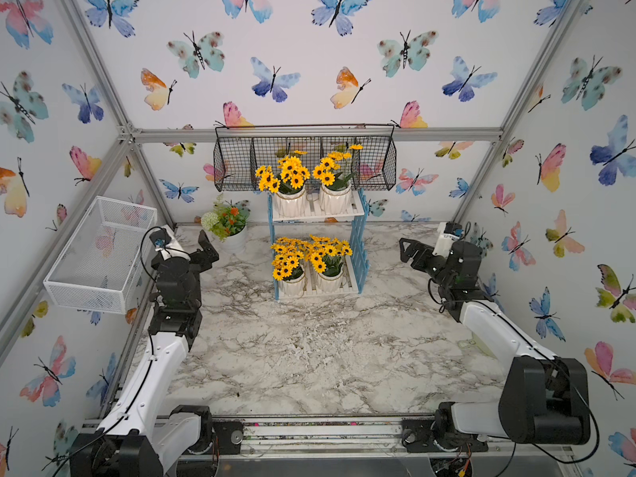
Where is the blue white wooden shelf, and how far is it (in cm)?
(345, 227), 122.3 cm
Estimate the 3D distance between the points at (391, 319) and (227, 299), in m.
0.544
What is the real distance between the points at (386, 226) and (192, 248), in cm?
78.2
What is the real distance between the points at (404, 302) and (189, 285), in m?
0.714
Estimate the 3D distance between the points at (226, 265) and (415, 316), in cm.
67.7
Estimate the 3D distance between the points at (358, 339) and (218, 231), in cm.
57.6
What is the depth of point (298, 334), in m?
0.935
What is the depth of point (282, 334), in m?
0.933
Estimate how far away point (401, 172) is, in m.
1.092
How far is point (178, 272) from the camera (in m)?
0.561
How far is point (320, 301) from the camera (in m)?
1.008
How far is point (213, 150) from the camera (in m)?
0.902
